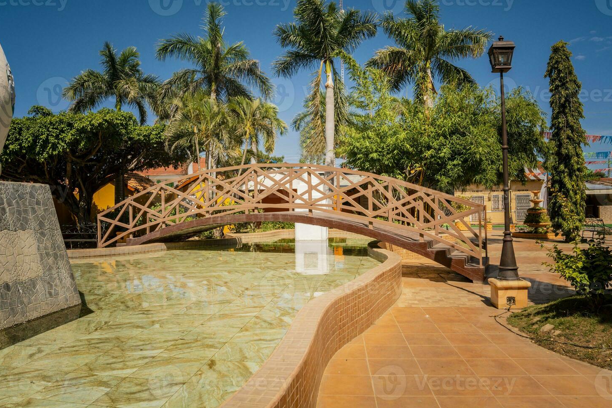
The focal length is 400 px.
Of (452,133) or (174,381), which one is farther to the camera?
(452,133)

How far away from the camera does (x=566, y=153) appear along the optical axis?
654 inches

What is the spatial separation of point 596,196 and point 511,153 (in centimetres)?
1902

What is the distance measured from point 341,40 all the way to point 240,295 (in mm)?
15673

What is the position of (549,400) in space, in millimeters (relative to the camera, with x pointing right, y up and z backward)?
(2098, -1689, -3430)

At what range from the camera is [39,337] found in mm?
4299

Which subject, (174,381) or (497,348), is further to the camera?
(497,348)

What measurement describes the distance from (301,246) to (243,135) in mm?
8843

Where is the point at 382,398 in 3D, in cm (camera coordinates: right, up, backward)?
(67, -172, -353)

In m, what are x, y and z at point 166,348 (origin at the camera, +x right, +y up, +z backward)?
(-1.34, -1.39, -3.83)

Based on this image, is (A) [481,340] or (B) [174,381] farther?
(A) [481,340]

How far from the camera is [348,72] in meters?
16.3

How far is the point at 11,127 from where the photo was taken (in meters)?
14.7

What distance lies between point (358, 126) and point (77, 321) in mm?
13522

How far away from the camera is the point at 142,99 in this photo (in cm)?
2411

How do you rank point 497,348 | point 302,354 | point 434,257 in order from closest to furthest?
point 302,354 → point 497,348 → point 434,257

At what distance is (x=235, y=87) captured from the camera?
23.1m

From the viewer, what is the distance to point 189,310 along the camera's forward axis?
17.5 ft

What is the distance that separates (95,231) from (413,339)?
13.8 meters

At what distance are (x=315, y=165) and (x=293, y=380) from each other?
813cm

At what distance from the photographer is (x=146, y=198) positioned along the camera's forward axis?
72.8 ft

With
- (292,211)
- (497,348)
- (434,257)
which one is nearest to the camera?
(497,348)

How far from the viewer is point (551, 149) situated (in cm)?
1715
